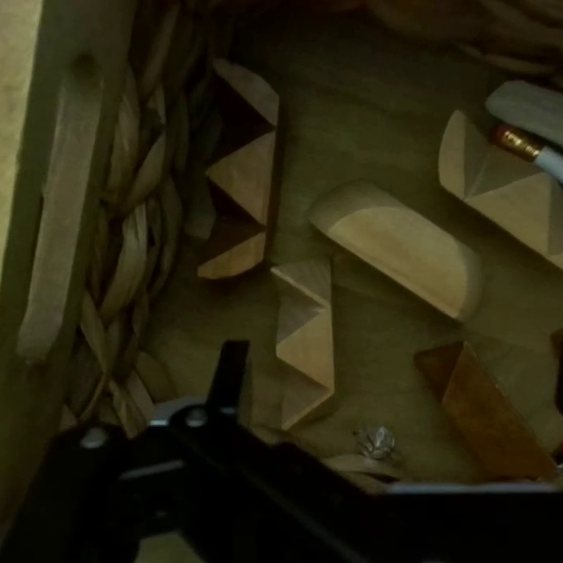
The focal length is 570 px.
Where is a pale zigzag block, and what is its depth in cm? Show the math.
Pixel: (308, 345)
Endpoints: (300, 261), (310, 413)
Size in pixels = √((310 − 300)² + (413 − 261)²) = 152 px
Physical size ≈ 5.9 cm
Depth = focal length × physical size / size in pixels = 570 × 5.9 / 152 = 22.1 cm
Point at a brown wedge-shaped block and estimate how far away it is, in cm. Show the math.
Pixel: (488, 415)
Endpoints: (459, 433), (508, 397)
Size in pixels = √((508 − 459)² + (433 − 397)²) = 61 px
Physical size ≈ 2.2 cm
Depth = focal length × physical size / size in pixels = 570 × 2.2 / 61 = 20.6 cm
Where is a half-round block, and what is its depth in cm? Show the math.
Pixel: (398, 250)
Endpoints: (325, 195), (479, 295)
Size in pixels = √((479 − 325)² + (295 − 195)²) = 184 px
Physical size ≈ 6.5 cm
Depth = focal length × physical size / size in pixels = 570 × 6.5 / 184 = 20.1 cm
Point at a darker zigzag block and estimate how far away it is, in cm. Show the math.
Pixel: (253, 180)
Endpoints: (235, 274), (250, 72)
Size in pixels = √((250 − 235)² + (274 − 72)²) = 203 px
Physical size ≈ 6.9 cm
Depth = focal length × physical size / size in pixels = 570 × 6.9 / 203 = 19.4 cm
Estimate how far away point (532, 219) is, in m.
0.19
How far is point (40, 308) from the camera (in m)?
0.15
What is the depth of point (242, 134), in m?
0.20
